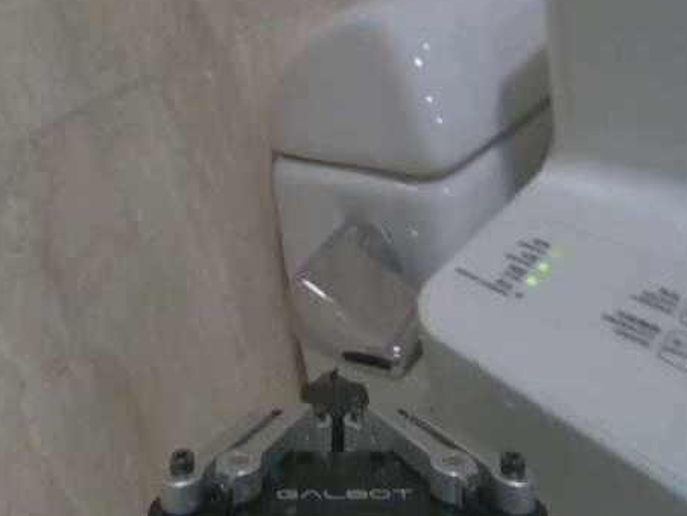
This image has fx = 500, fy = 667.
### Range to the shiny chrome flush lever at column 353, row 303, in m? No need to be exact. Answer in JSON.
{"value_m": 0.25}

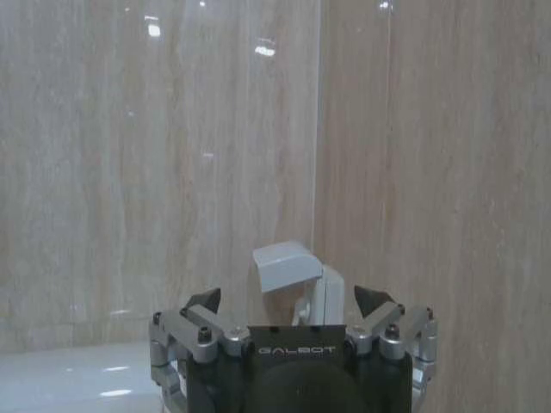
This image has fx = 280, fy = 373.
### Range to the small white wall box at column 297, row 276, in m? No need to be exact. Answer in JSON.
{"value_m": 0.46}

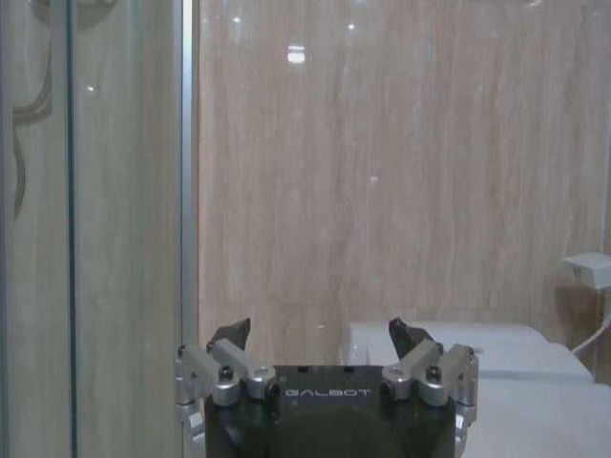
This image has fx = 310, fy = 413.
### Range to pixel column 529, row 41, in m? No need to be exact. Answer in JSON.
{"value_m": 0.75}

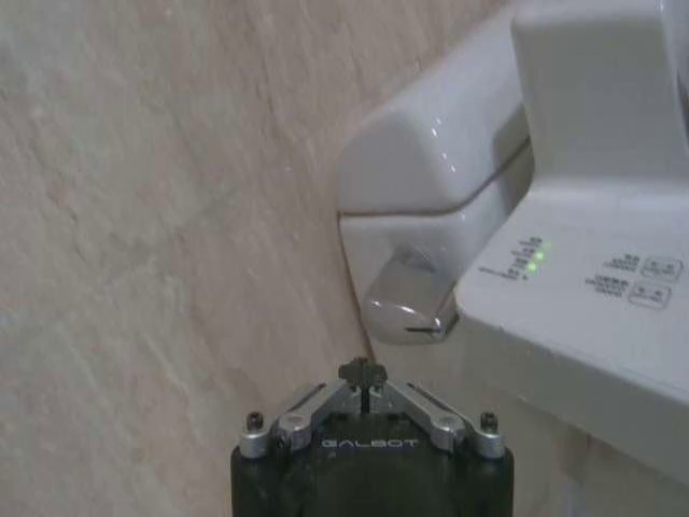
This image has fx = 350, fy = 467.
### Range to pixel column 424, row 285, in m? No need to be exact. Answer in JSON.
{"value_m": 0.26}

